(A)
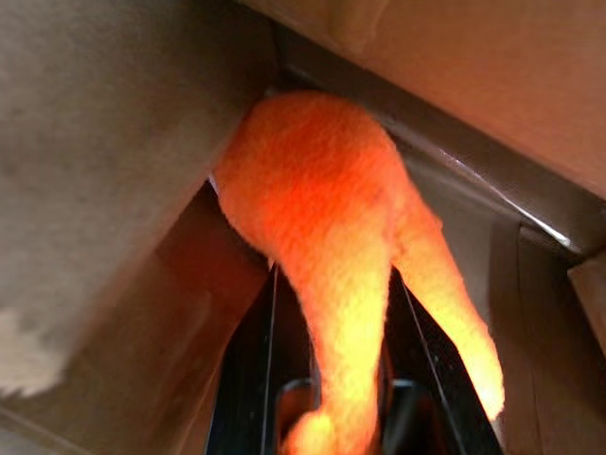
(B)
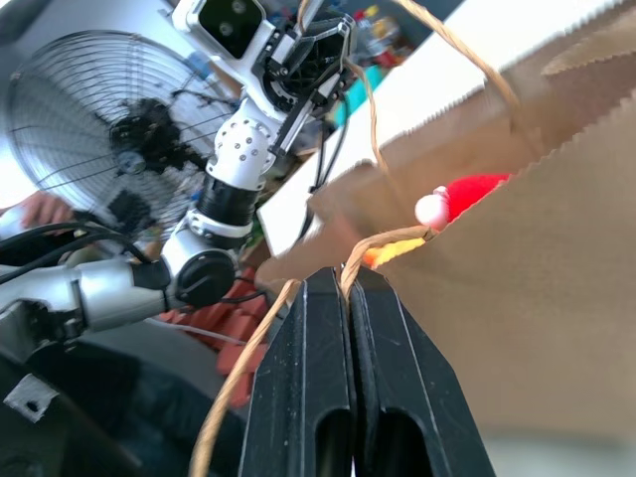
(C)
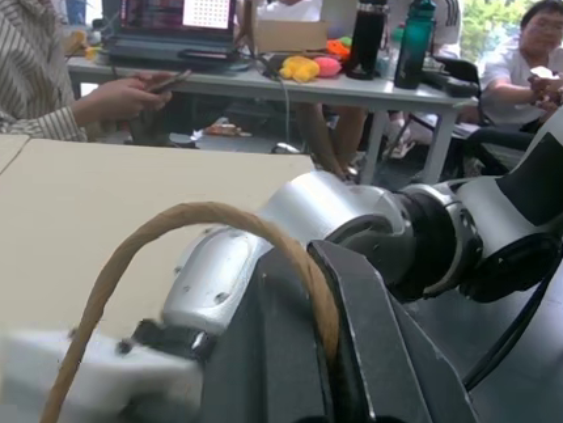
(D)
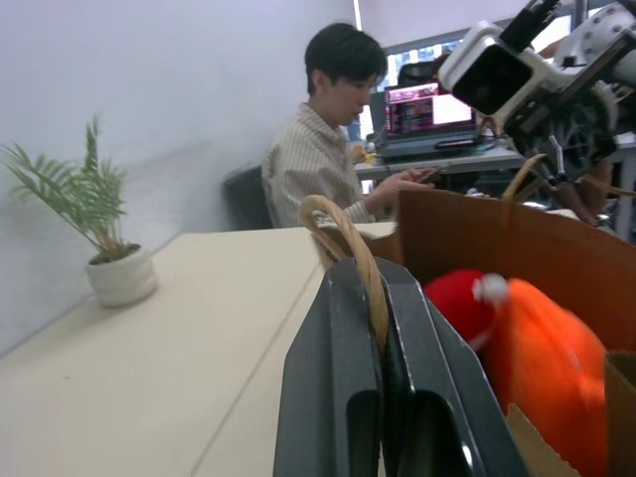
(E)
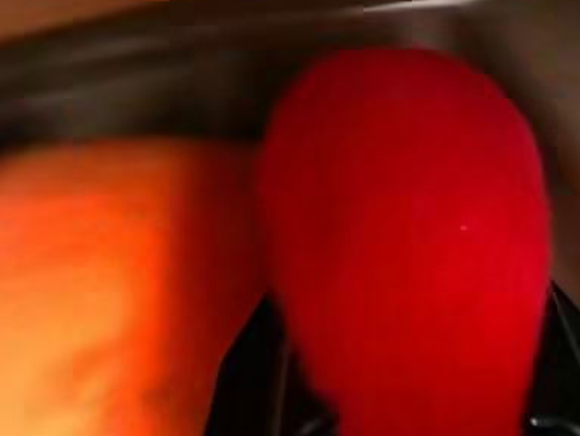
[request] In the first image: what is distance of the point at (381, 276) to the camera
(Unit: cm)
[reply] 7 centimeters.
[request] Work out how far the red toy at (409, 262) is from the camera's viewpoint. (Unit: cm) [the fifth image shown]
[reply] 6 centimeters.
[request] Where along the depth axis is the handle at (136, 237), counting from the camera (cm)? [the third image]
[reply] 11 centimeters.
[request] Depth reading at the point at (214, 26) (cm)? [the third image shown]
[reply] 124 centimeters.
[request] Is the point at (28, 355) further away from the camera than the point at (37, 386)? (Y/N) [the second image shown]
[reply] Y.
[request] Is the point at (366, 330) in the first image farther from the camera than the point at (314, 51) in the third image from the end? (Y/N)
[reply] N.
